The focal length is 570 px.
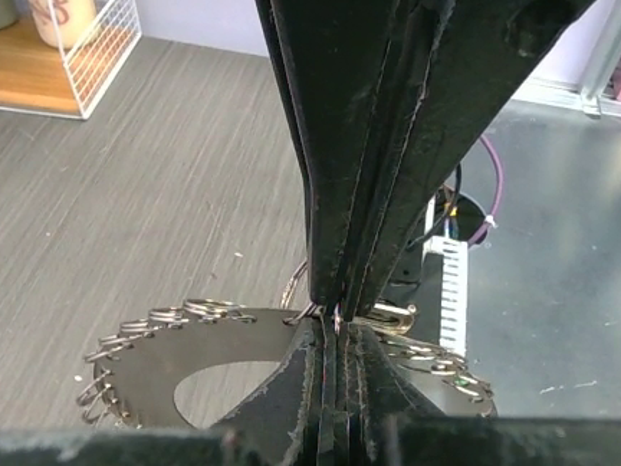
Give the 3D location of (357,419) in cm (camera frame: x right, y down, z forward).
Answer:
(0.7, 2.7, 8.1)

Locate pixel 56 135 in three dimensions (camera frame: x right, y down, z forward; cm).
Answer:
(-29.5, -11.2, 68.3)

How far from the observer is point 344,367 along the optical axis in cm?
10.5

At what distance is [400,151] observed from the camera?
3.61 inches

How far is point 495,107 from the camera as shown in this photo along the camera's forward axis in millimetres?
84

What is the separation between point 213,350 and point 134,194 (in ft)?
1.637

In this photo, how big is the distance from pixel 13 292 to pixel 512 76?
0.557 m

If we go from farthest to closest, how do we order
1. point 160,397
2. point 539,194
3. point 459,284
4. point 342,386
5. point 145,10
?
point 145,10 > point 539,194 > point 459,284 > point 160,397 > point 342,386

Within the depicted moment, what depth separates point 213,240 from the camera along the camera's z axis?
1.931ft

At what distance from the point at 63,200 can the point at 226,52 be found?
0.328 meters

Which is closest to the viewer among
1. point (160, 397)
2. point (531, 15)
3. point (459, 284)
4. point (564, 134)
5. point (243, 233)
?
point (531, 15)

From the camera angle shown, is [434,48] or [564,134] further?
[564,134]

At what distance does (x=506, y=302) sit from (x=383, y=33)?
1.694 feet

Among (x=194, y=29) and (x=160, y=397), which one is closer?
(x=160, y=397)

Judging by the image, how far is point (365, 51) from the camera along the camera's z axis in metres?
0.077

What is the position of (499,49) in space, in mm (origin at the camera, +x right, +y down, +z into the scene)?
(26, -25, 76)

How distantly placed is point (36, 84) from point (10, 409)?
427 millimetres

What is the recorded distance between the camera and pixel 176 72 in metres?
0.777

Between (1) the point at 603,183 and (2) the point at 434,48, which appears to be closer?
(2) the point at 434,48

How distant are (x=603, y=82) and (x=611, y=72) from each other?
1.6cm

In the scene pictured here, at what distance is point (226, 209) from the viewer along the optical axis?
61.8cm

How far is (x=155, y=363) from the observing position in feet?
0.552

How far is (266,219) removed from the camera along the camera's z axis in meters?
0.611
